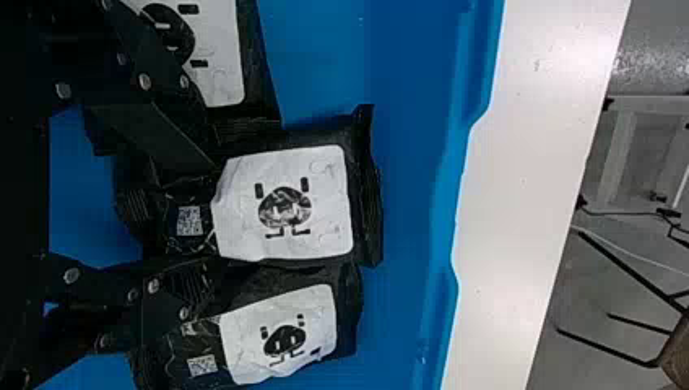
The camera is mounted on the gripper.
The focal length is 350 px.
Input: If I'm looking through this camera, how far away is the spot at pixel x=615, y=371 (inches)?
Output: Approximately 84.6in.
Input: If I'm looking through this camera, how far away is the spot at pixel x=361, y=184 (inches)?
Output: Approximately 7.1in.
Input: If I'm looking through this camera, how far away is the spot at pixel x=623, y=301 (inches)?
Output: Approximately 75.3in.
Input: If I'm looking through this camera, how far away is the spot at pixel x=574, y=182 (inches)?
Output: Approximately 12.1in.
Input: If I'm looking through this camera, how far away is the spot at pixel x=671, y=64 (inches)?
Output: Approximately 58.1in.
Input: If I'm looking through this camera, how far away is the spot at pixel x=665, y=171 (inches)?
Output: Approximately 64.5in.
